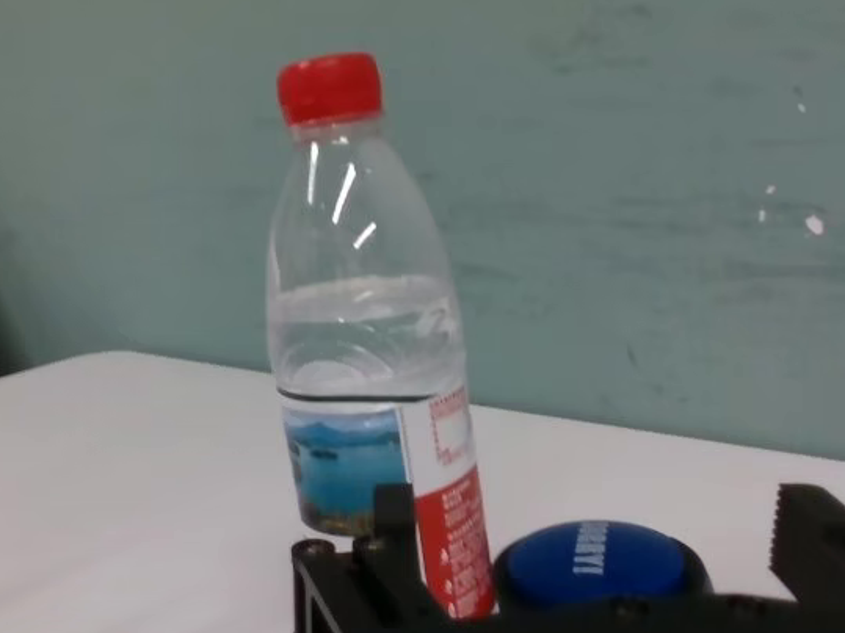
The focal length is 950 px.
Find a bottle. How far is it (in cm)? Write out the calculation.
Position in the image: (367, 351)
Edges: (271, 352), (462, 328)
Apparent size = √((462 − 271)² + (352 − 328)²) = 193 px
True size ≈ 6.1 cm
Depth = focal length × true size / apparent size = 950 × 6.1 / 193 = 30.0 cm
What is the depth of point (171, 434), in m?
0.690
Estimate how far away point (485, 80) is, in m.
0.587
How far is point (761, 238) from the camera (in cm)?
49.6
